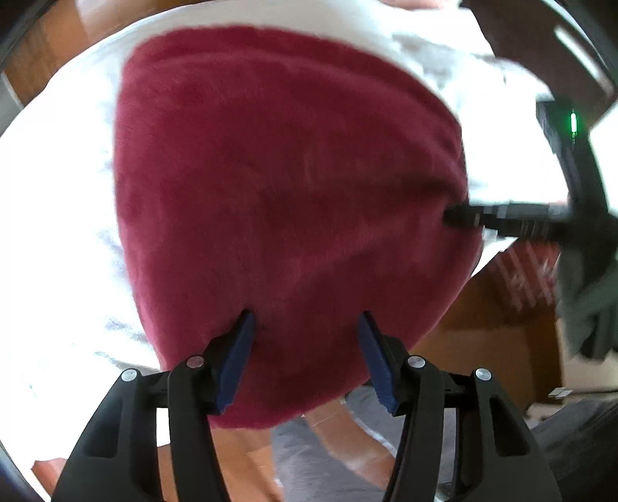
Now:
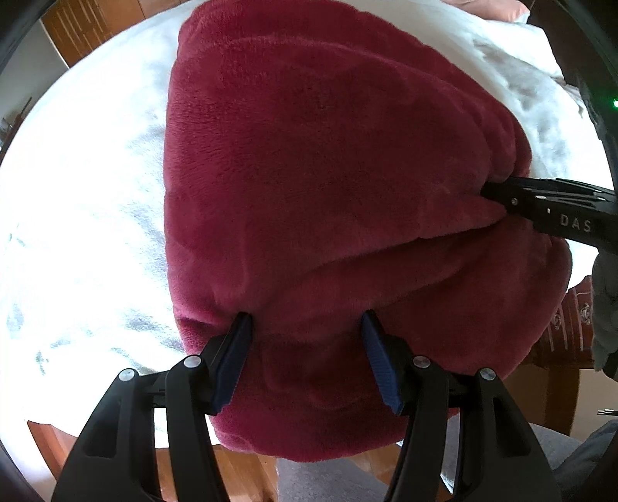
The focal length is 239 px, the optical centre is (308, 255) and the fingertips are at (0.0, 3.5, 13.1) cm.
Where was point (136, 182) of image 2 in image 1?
[100, 209]
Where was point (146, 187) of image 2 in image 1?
[107, 212]
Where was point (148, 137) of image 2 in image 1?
[103, 170]
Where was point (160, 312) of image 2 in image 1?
[126, 313]
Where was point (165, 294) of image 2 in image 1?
[129, 296]
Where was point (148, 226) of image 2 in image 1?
[110, 242]
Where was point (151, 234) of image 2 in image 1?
[113, 249]
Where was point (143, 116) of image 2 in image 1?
[97, 152]
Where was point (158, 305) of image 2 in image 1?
[125, 307]
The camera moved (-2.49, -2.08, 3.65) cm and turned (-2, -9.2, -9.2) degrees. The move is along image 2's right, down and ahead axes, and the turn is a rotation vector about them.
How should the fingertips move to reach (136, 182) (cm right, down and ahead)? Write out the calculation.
In image 1: (100, 209)
Lens distortion: too large to triangulate
Depth ≈ 15.4 cm
Right of the camera ≈ -14.2 cm
Down from the camera ≈ -6.1 cm
Offset = (right, down, depth) - fingertips = (-14.2, -6.1, 15.4) - (0.0, 3.5, 13.1) = (-14.2, -9.6, 2.3) cm
Between the fingers? no
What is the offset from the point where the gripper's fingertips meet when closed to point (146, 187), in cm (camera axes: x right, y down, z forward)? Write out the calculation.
In image 1: (107, 212)
Lens distortion: too large to triangulate
Depth ≈ 15.3 cm
Right of the camera ≈ -12.8 cm
Down from the camera ≈ -5.4 cm
Offset = (right, down, depth) - fingertips = (-12.8, -5.4, 15.3) - (0.0, 3.5, 13.1) = (-12.8, -8.9, 2.2) cm
Between the fingers? no
